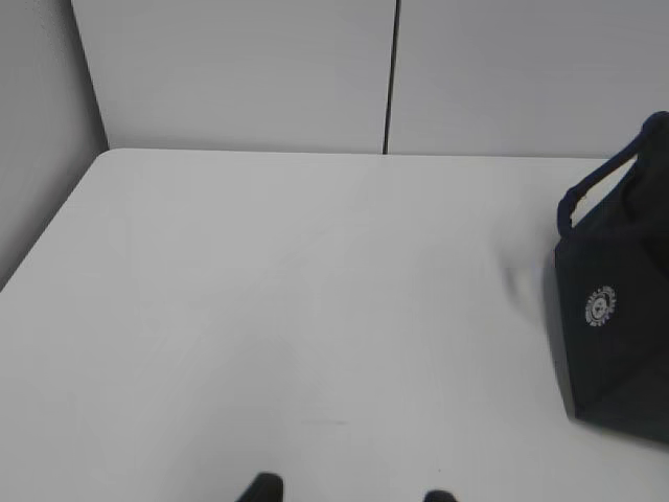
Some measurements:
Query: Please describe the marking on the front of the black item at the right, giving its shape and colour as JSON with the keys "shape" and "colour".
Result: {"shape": "round", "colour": "white"}
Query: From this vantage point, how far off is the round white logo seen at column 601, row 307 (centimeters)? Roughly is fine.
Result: 37 cm
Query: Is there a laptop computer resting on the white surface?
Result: No, there is no laptop computer on the white surface.
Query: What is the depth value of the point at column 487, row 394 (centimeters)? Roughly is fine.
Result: 38 cm
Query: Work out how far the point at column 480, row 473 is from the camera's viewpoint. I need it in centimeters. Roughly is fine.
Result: 34 cm
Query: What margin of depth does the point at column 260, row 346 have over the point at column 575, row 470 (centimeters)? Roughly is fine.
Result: 7 cm
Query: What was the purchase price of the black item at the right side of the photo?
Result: The photo does not show what the black item cost, so its price cannot be determined.
